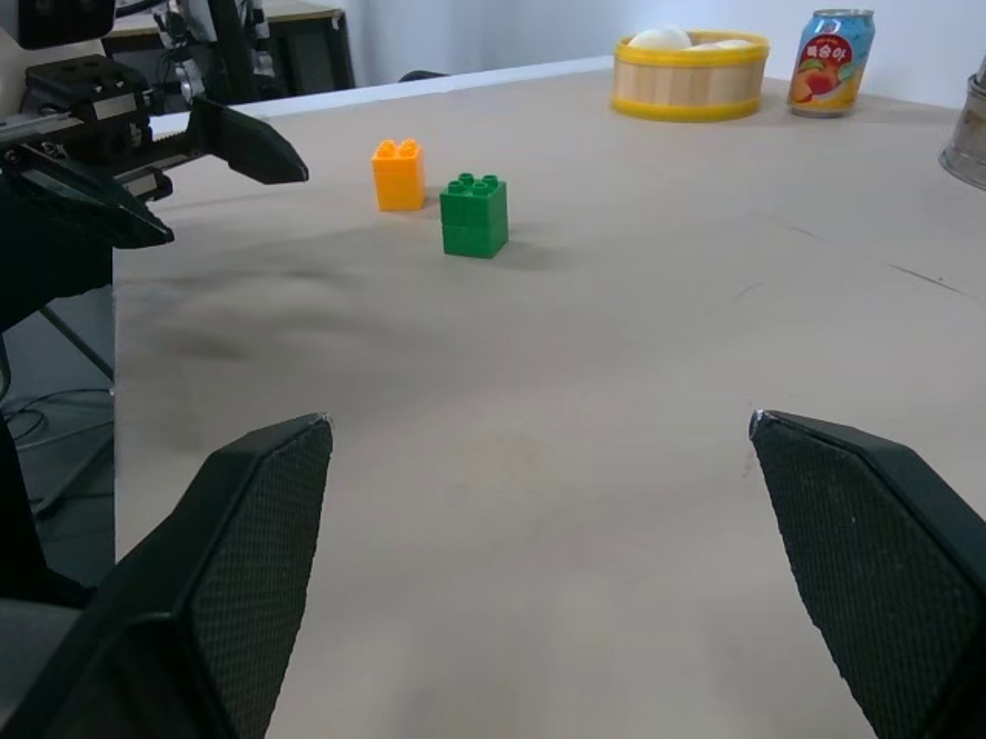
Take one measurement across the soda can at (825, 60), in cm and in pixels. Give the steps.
Physical size ~ 6.2 cm
Endpoints: (796, 54), (863, 69)
Size in the image = sqrt((863 - 796)**2 + (69 - 54)**2) = 69 px
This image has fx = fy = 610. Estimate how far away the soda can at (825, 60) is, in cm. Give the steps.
Depth = focal length * physical size / size in the image = 610 * 6.2 / 69 = 54.8 cm
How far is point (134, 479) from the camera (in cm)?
21.3
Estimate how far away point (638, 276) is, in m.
0.32
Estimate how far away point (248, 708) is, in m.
0.07
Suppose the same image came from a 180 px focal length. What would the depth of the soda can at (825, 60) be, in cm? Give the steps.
Depth = focal length * physical size / size in the image = 180 * 6.2 / 69 = 16.2 cm
